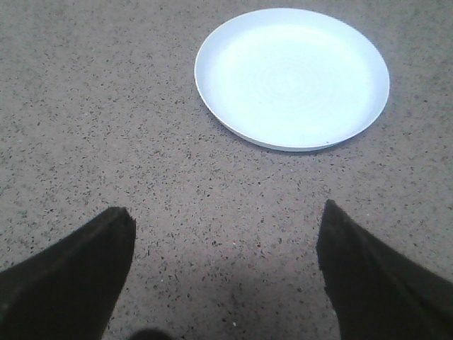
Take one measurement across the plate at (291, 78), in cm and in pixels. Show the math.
Physical size ≈ 18.0 cm
Opposite edges: (195, 80), (388, 80)
Apparent size = 388 - 195 = 193 px
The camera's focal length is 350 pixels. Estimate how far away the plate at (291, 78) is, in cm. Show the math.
Distance from the camera = focal length · physical size / apparent size = 350 · 18.0 / 193 = 32.6 cm
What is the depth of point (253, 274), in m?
0.247
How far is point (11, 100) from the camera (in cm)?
33.5
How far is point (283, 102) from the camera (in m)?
0.335
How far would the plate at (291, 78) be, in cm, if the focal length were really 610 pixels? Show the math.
Distance from the camera = focal length · physical size / apparent size = 610 · 18.0 / 193 = 56.9 cm
